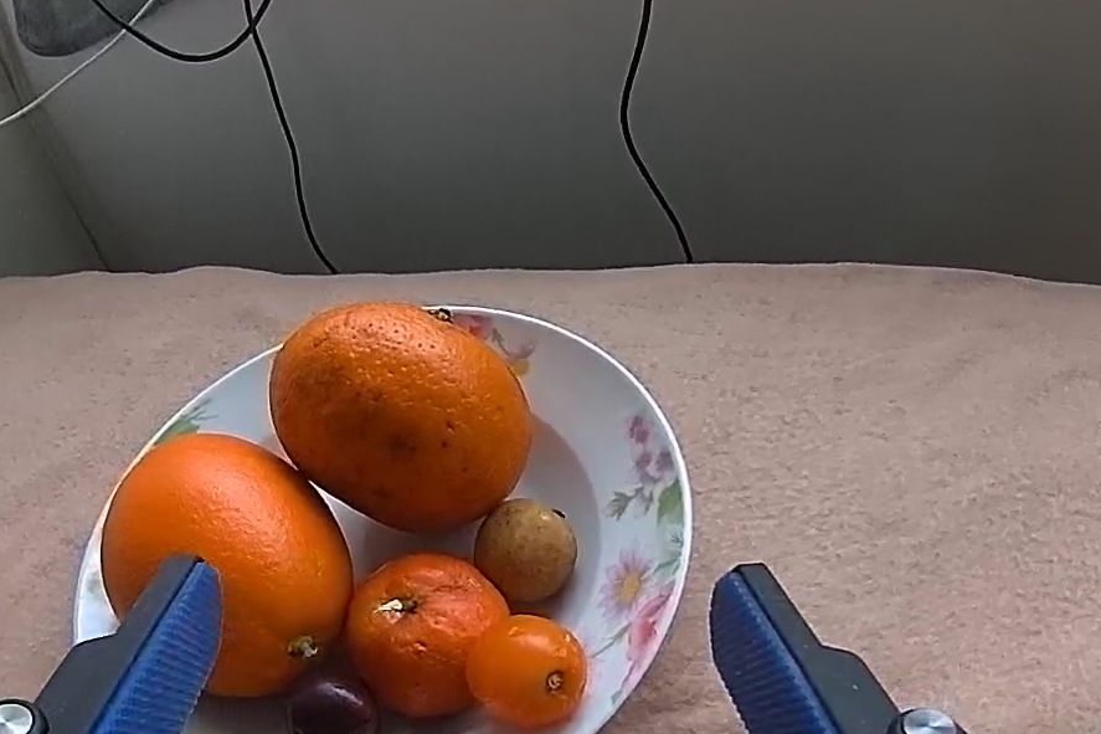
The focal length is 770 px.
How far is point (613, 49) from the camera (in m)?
0.378
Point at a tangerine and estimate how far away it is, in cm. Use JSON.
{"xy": [426, 635], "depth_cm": 16.8}
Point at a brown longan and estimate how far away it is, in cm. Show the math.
Position in the image: (525, 548)
Edge pixels: (493, 511), (563, 588)
Span in the image = sqrt((563 - 493)**2 + (588 - 511)**2) = 104 px
Physical span ~ 2.7 cm
Depth = focal length * physical span / span in the image = 770 * 2.7 / 104 = 20.0 cm
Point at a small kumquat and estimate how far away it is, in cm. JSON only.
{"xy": [528, 672], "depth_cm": 14.7}
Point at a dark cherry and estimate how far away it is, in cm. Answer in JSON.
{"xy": [333, 719], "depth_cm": 16.2}
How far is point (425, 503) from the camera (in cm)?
19.0
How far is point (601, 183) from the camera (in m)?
0.434
